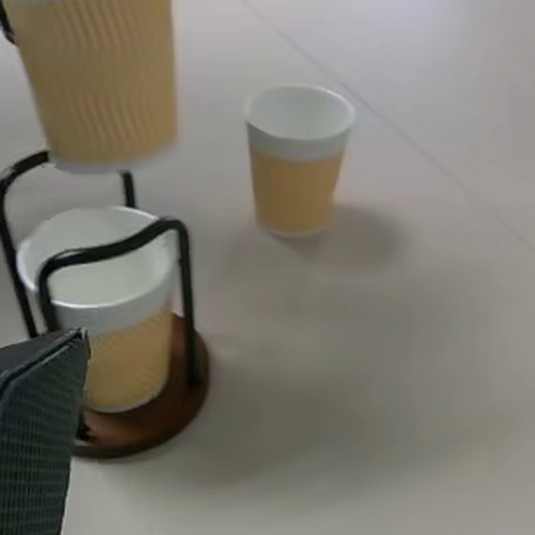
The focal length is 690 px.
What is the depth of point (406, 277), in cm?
44.9
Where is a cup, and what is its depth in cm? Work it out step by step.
Position in the image: (303, 189)
Endpoints: (300, 86), (300, 236)
Span in the image = 236 - 86 = 150 px
Actual span ≈ 9.9 cm
Distance from the camera = focal length × actual span / span in the image = 690 × 9.9 / 150 = 45.5 cm
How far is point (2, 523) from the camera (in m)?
0.071
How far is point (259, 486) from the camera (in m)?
0.333
